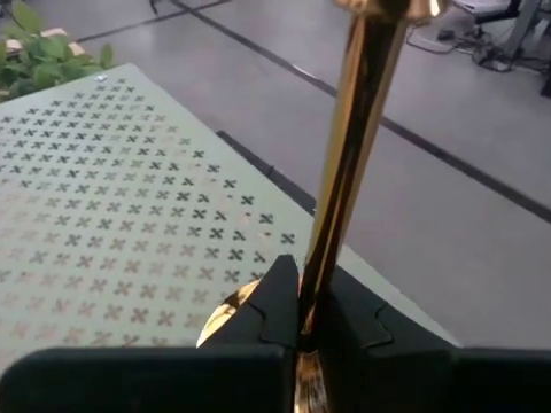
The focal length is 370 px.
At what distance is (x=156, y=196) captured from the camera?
190 mm

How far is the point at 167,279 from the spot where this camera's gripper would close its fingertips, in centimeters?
7.3

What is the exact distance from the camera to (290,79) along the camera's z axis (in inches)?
82.70

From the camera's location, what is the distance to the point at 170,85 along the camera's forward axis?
205.5cm

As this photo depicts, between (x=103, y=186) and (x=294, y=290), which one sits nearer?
(x=294, y=290)

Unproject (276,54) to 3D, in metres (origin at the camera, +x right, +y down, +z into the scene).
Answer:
(0.003, -0.941, 2.317)

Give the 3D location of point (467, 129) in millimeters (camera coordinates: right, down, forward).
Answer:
(892, -359, 1743)

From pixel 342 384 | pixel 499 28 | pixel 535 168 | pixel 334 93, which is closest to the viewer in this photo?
pixel 342 384

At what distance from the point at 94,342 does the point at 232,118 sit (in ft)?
5.819

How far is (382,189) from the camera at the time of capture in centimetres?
147.6

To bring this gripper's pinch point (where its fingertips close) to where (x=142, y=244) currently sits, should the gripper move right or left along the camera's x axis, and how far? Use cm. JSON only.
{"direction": "left", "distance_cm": 6.9}

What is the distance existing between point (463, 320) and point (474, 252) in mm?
271

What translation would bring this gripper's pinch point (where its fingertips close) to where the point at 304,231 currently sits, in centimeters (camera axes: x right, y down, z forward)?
(0.5, -0.7, 6.5)

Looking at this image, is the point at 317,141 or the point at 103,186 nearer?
the point at 103,186

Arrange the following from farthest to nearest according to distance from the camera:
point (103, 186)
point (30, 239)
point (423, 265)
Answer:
point (423, 265), point (103, 186), point (30, 239)

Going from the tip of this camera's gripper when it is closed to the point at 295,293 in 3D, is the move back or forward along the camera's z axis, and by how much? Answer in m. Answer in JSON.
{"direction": "back", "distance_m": 0.028}

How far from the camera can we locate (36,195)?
0.625ft

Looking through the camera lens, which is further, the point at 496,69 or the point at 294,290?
the point at 496,69

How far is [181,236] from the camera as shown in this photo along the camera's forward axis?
172mm

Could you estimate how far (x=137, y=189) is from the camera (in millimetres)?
193

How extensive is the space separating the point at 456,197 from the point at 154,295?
1.494 m

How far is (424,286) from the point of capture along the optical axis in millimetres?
1190

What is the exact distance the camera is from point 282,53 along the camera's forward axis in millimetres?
2331

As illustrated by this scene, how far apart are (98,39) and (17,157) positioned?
2.727 metres

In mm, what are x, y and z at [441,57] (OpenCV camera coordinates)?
(982, -880, 2222)

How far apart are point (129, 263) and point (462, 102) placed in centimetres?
207.7

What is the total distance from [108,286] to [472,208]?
4.892 ft
